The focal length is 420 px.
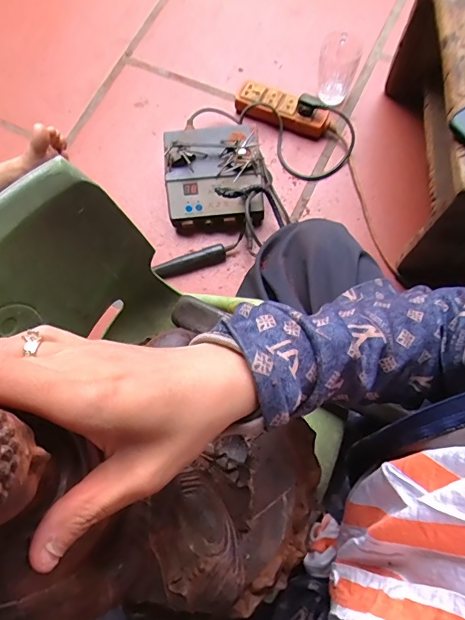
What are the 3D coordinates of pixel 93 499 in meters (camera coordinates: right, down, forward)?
(-0.060, 0.082, 0.183)

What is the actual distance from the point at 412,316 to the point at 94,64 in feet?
2.987

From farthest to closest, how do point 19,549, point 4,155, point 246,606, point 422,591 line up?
point 4,155 → point 246,606 → point 422,591 → point 19,549

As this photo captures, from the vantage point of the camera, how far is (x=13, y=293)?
0.322 m

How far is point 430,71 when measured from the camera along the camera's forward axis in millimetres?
637

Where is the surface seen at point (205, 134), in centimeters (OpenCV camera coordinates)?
(-4.8, -31.3, 74.9)

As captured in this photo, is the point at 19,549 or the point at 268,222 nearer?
the point at 19,549

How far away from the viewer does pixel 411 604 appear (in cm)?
23.3

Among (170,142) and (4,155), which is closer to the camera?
(170,142)

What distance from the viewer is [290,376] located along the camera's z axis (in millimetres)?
223

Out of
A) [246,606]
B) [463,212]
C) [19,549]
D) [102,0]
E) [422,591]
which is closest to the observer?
[19,549]

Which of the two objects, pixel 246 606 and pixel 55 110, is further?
pixel 55 110

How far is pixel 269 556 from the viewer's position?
0.316 meters

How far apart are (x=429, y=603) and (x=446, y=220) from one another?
489 millimetres

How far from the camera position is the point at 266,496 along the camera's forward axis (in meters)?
0.332

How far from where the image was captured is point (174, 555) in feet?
0.895

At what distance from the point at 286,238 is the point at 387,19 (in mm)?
553

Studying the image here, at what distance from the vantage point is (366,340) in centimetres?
27.3

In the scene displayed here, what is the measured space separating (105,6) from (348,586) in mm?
1140

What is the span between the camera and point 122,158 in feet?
2.776

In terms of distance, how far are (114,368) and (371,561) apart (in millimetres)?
233

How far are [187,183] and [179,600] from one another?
24.68 inches

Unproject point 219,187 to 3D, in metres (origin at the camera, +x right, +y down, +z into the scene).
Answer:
(-0.022, -0.212, 0.728)
